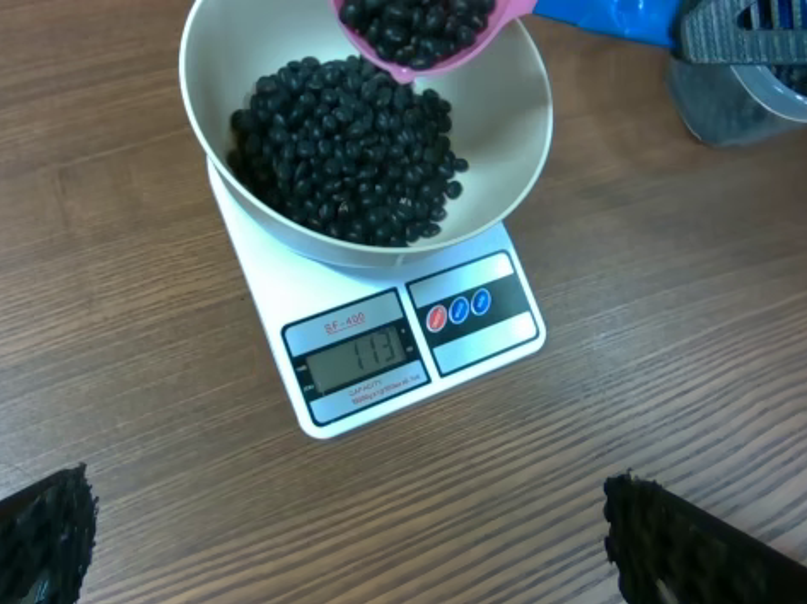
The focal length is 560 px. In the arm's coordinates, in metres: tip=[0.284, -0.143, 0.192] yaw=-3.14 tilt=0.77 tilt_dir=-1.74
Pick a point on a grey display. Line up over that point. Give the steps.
Grey display: at (360, 355)
Where the gripper would land: (294, 487)
Gap right in the image ≈ 0.030 m
Gap up in the image ≈ 0.067 m
Image right, in the arm's axes = (cos(yaw), sin(yaw)) = (cos(-3.14), sin(-3.14)) = (-1.000, -0.002)
Image up, in the arm's axes = (-sin(yaw), cos(yaw)) = (0.002, -1.000)
Move = gap right × image right + gap up × image up = 0.030 × (-1.000, -0.002) + 0.067 × (0.002, -1.000) = (-0.030, -0.067) m
New position = tip + move = (0.284, -0.143) + (-0.030, -0.067) = (0.254, -0.210) m
Length of the move = √((-0.030)² + (-0.067)²) = 0.073 m
Lined up to begin with (within 0.02 m)? 0.073 ≥ 0.02, so no
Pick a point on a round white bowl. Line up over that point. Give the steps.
Round white bowl: at (514, 145)
Where the gripper would land: (294, 487)
Gap right in the image ≈ 0.095 m
Gap up in the image ≈ 0.163 m
Image right, in the arm's axes = (cos(yaw), sin(yaw)) = (cos(-3.14), sin(-3.14)) = (-1.000, -0.002)
Image up, in the arm's axes = (-sin(yaw), cos(yaw)) = (0.002, -1.000)
Move = gap right × image right + gap up × image up = 0.095 × (-1.000, -0.002) + 0.163 × (0.002, -1.000) = (-0.095, -0.163) m
New position = tip + move = (0.284, -0.143) + (-0.095, -0.163) = (0.189, -0.306) m
Length of the move = √((-0.095)² + (-0.163)²) = 0.189 m
Lined up to begin with (within 0.02 m)? 0.189 ≥ 0.02, so no
